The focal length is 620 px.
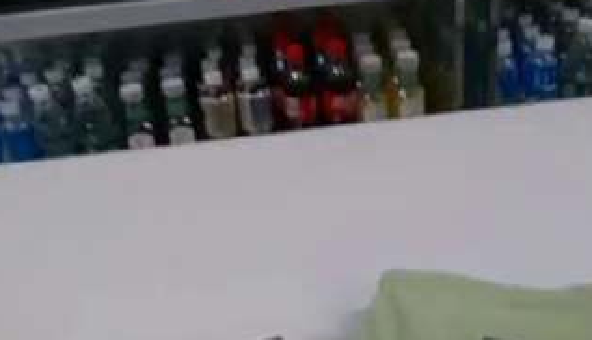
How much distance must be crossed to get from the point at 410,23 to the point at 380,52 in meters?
0.101

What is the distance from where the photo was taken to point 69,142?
1.151 m

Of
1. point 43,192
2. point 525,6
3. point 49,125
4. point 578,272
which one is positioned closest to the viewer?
point 578,272

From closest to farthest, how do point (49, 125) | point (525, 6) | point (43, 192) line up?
point (43, 192) < point (49, 125) < point (525, 6)

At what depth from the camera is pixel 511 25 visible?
1.251m

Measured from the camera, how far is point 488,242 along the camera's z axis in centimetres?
28.9

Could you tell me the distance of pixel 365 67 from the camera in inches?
44.70

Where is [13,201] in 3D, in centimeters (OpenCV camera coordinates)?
(-16.3, 1.9, 37.0)

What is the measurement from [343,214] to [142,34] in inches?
43.32

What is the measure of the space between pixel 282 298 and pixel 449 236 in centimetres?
8.8

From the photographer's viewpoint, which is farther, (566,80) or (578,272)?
(566,80)

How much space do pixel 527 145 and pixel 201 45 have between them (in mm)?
1028

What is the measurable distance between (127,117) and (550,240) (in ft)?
3.299

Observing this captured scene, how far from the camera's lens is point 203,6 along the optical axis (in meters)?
1.051

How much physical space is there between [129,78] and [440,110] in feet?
1.918

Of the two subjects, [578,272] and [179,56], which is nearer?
[578,272]

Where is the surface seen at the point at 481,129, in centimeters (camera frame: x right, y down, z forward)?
(11.9, -2.6, 38.6)

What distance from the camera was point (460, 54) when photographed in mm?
1041

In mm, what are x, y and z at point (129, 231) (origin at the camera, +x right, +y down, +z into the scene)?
(-86, 32, 328)

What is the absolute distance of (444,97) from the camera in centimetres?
112.5

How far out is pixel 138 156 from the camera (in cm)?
39.3

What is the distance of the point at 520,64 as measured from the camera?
45.67 inches

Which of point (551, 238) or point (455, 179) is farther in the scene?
point (455, 179)
